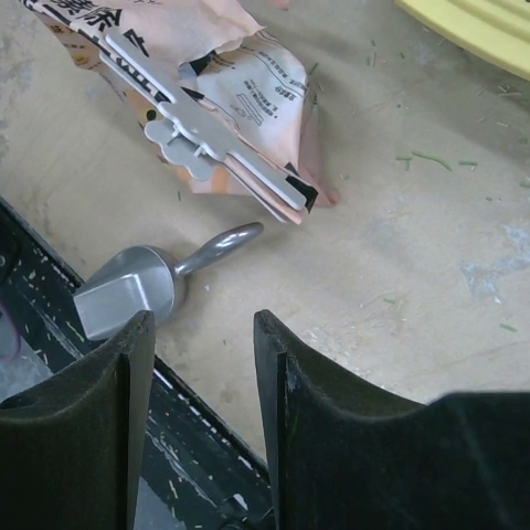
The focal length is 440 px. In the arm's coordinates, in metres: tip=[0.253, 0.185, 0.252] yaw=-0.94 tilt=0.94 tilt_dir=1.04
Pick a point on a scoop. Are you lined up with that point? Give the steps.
Scoop: pixel (141, 278)
Where the gripper would land if it went straight down: (346, 273)
Error right in the image ≈ -0.192 m
Error up in the image ≈ -0.008 m
Image right, in the arm's axes = (cos(yaw), sin(yaw)) = (cos(-0.94), sin(-0.94)) = (0.590, -0.808)
Image up, in the arm's axes = (-sin(yaw), cos(yaw)) = (0.808, 0.590)
Move = error right · image right + error up · image up = -0.192 · (0.590, -0.808) + (-0.008) · (0.808, 0.590) = (-0.120, 0.150) m
Target = tip + move = (0.253, 0.185) + (-0.120, 0.150) = (0.133, 0.335) m
Distance to move = √((-0.120)² + 0.150²) = 0.192 m
Lined up (within 0.02 m)? 0.192 ≥ 0.02, so no
